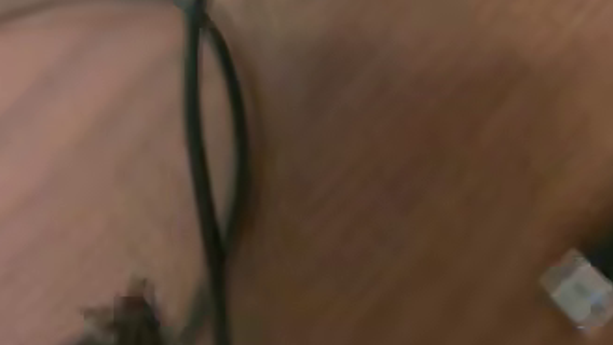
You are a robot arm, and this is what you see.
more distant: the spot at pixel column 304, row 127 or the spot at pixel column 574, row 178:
The spot at pixel column 304, row 127
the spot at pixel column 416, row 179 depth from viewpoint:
15.9 cm
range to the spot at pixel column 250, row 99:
18.4 cm
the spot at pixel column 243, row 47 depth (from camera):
19.1 cm
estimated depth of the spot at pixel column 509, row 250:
14.6 cm
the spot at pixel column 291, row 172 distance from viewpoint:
17.2 cm
